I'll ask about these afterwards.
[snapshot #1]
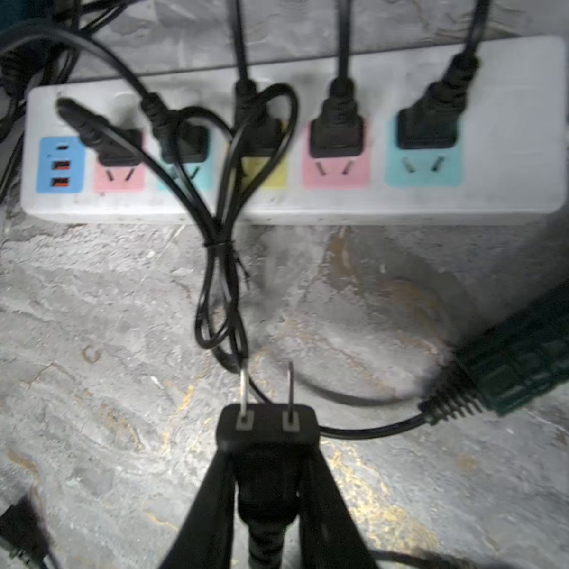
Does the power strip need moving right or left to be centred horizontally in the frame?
left
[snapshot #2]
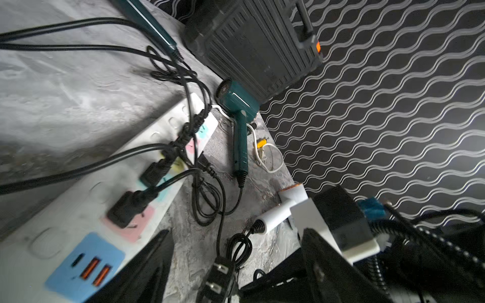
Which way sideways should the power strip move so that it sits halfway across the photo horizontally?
right
